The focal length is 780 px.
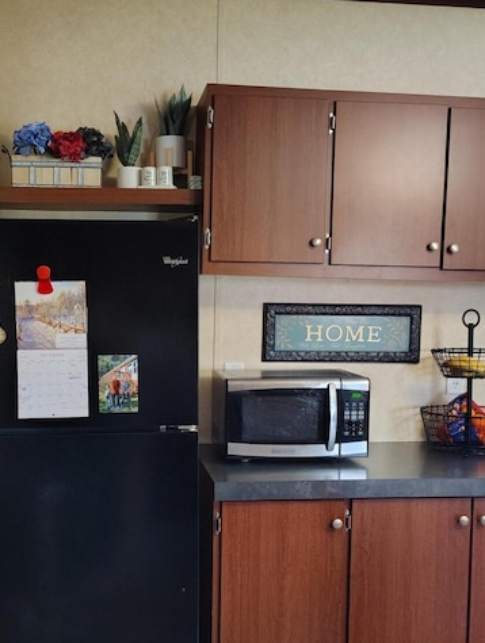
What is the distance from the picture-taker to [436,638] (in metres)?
2.52

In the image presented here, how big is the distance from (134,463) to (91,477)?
0.13 meters

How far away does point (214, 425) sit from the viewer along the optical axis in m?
2.90

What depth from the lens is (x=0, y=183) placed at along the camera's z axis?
2.83 meters

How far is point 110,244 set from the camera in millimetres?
2165

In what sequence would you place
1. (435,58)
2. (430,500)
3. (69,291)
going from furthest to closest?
(435,58) > (430,500) > (69,291)

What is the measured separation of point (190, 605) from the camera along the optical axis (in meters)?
2.21

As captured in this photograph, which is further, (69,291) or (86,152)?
(86,152)

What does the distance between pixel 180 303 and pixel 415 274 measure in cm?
97

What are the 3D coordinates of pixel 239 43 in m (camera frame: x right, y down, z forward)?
(-0.02, -1.00, 2.93)

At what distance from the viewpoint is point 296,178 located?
268 cm

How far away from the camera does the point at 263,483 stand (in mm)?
2387

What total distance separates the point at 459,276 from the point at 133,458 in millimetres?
1359

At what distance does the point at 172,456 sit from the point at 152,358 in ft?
0.95

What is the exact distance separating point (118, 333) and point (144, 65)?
119cm

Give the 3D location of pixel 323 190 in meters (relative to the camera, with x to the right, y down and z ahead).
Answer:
(0.27, -0.44, 2.71)

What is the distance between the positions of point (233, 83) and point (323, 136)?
460 mm

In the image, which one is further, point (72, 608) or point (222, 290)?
point (222, 290)

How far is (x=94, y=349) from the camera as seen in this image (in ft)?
7.04

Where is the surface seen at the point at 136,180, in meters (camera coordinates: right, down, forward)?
(-0.36, -0.47, 2.67)

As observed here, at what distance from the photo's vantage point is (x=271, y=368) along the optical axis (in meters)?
2.96

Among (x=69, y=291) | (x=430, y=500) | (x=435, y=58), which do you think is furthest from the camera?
(x=435, y=58)
